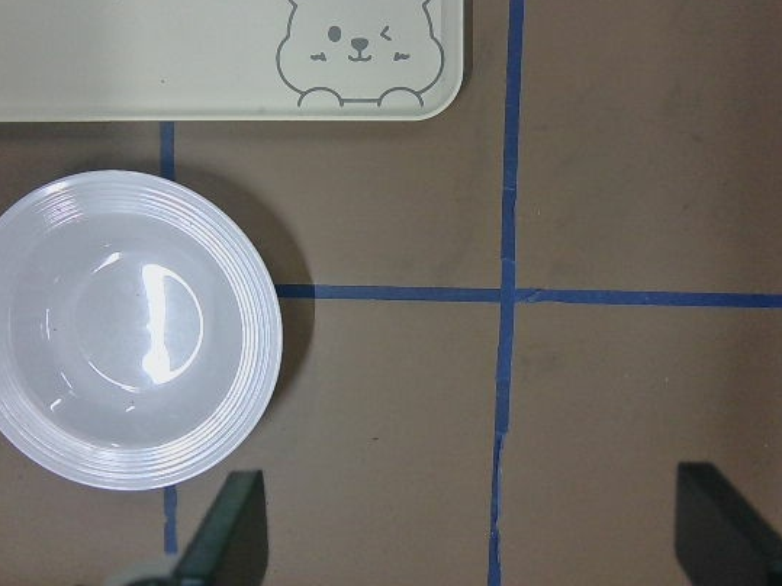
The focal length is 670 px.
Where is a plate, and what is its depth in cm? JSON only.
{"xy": [116, 329], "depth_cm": 48.7}
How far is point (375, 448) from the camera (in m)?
0.499
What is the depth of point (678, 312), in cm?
48.6
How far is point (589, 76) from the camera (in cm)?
46.9
